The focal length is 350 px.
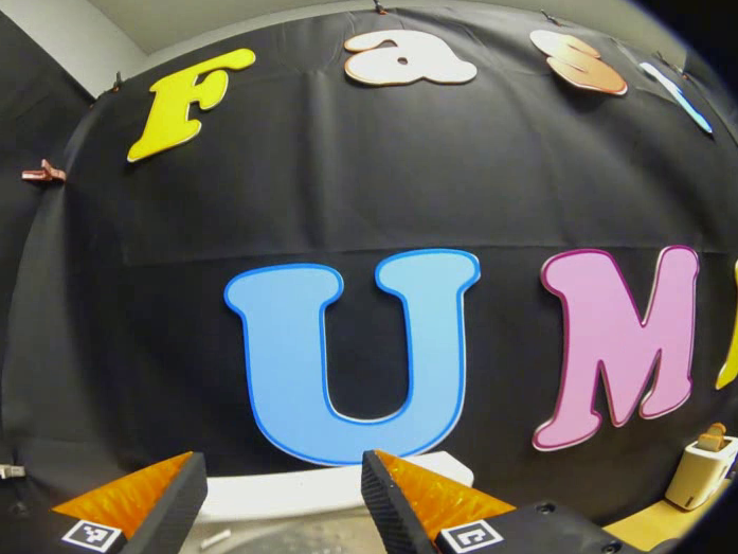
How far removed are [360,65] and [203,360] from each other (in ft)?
2.113

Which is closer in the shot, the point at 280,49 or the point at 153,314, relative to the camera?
the point at 153,314

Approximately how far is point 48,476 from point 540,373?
811 mm

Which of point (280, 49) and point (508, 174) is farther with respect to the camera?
point (280, 49)

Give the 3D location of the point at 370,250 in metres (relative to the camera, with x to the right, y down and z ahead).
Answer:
(0.002, -0.038, 0.431)

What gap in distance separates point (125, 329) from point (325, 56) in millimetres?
697

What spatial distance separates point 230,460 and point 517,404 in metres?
0.401

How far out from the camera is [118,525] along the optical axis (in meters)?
0.051

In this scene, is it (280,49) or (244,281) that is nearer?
(244,281)

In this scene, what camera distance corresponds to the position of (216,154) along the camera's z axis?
0.490 metres

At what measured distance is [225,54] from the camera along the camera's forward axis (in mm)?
584

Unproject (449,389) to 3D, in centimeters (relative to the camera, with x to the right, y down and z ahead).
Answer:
(10.4, 15.0, 38.6)

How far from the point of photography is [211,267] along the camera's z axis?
0.436 m

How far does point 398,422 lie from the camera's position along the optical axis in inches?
14.92

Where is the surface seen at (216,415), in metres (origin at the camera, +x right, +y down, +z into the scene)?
(-0.202, 0.218, 0.395)

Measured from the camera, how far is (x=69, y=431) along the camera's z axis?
0.354 meters

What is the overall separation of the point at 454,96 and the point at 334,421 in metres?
0.591

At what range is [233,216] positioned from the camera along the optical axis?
0.454 metres

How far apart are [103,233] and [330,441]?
1.791 feet

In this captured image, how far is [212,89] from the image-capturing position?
0.539 meters

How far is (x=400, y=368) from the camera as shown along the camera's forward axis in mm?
395
